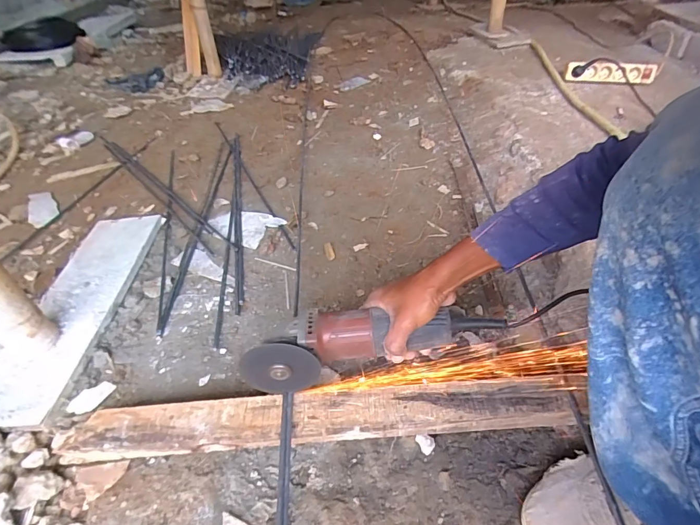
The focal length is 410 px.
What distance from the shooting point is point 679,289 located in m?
0.215

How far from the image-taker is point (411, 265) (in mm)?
837

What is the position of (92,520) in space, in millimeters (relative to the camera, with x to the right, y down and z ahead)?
(-310, 311, 495)

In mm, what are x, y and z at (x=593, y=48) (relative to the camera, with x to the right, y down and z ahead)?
(982, -862, 1623)

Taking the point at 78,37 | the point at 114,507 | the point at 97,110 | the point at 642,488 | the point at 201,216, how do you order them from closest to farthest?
the point at 642,488, the point at 114,507, the point at 201,216, the point at 97,110, the point at 78,37

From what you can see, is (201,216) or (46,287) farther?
(201,216)

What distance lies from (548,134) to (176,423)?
1.056m

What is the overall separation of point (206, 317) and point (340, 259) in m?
0.289

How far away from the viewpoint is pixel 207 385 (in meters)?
0.655

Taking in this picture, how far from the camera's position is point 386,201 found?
1006 mm

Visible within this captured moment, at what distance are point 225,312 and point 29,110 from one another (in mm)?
1406

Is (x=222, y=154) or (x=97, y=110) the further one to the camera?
(x=97, y=110)

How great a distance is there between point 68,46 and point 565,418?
96.81 inches

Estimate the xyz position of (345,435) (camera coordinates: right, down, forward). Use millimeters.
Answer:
(-5, 221, 521)

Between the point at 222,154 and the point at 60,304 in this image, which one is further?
the point at 222,154

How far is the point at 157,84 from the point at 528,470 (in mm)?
1867

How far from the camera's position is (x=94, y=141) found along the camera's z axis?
1.328m

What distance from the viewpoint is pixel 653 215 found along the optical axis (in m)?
0.215

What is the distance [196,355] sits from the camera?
27.45 inches

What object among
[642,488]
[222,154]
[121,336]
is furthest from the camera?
[222,154]

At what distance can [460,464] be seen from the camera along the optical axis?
20.85 inches

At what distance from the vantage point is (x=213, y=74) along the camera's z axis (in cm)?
176.3

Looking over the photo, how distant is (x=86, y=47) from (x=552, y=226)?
237.9cm
